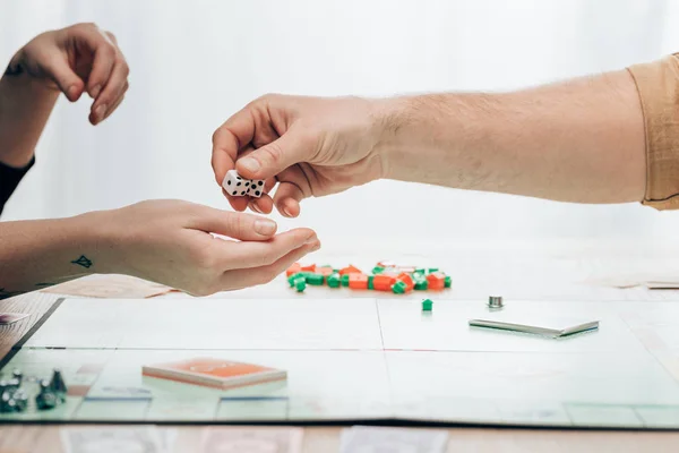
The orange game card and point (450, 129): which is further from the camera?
point (450, 129)
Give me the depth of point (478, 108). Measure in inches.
44.7
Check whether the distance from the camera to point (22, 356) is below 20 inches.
no
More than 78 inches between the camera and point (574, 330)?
no
